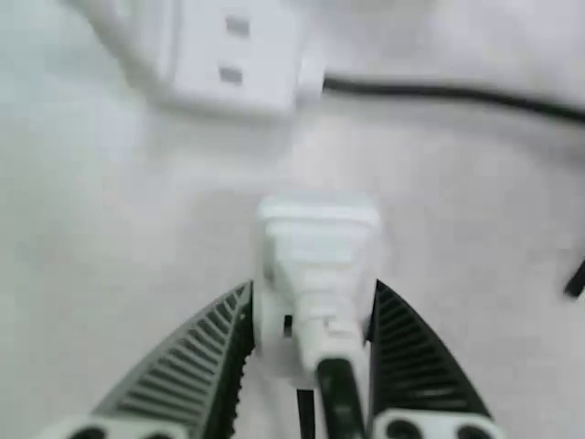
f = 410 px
Could you work out the distance between the spot at (x=131, y=294) and the white desk at (x=111, y=202)? Reply in plain English.

Somewhere around 29mm.

At what distance from the camera does the spot at (x=131, y=294) appear? Reply in plain English.

I'd estimate 128mm.

Less than 84mm from the camera: is that where the white desk at (x=111, y=202) is?

no

distance camera the spot at (x=459, y=328)
Reply in plain English.

I'd estimate 127mm.

Say the depth of the spot at (x=186, y=314). Reply in plain English.

The camera is 130mm from the spot at (x=186, y=314).

So how far away from us is the spot at (x=494, y=401) in this picture? Reply in plain English.

The camera is 131mm from the spot at (x=494, y=401).

The spot at (x=487, y=363): less than 70mm from camera?

no

